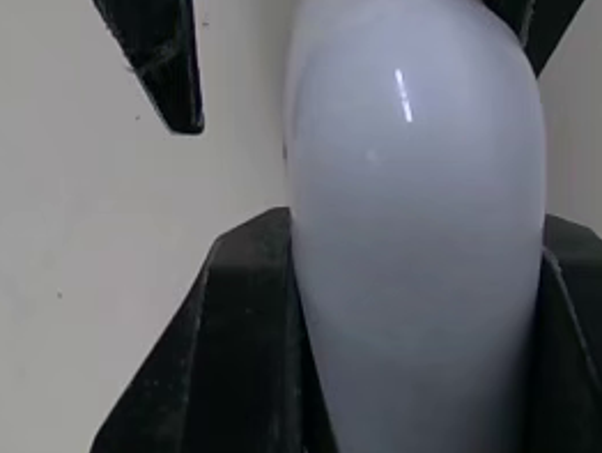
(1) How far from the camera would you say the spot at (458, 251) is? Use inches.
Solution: 2.6 inches
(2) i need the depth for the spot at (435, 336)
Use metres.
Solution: 0.069 metres
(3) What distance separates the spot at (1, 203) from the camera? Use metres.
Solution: 0.168 metres
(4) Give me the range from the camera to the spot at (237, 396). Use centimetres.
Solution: 6.3 centimetres
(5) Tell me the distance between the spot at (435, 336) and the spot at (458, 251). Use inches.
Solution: 0.3 inches
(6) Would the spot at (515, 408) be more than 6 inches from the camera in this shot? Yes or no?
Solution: no
